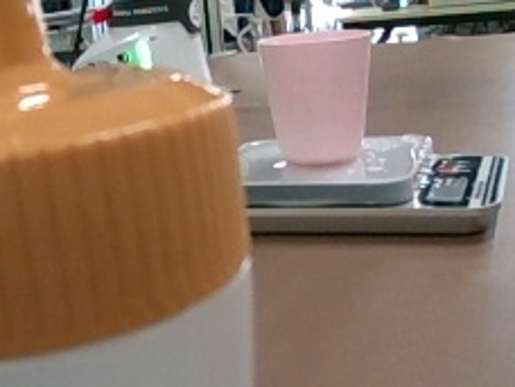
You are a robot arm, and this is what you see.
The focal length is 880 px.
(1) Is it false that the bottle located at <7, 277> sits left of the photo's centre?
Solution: No.
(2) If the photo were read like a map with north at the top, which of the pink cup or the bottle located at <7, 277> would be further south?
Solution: The bottle.
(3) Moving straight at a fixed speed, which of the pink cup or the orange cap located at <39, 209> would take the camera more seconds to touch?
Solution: The pink cup.
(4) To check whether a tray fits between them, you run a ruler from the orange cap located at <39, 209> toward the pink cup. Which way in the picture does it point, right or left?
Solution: Right.
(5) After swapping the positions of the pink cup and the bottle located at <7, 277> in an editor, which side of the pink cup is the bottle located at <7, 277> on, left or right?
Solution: Right.
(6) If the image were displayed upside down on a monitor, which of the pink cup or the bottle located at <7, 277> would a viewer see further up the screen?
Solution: The bottle.
